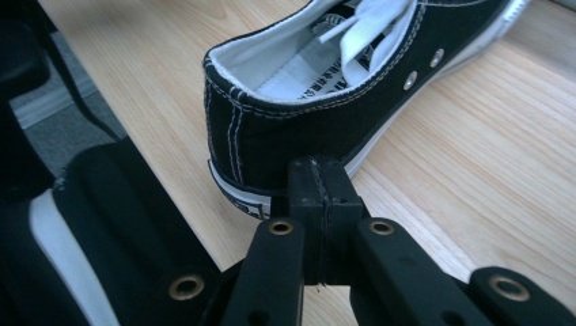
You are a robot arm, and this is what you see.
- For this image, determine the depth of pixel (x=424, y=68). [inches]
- Its depth is about 5.8 in.
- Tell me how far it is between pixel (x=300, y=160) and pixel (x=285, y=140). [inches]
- Approximately 0.4 in.
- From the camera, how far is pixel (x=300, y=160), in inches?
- It's 4.0 in away.
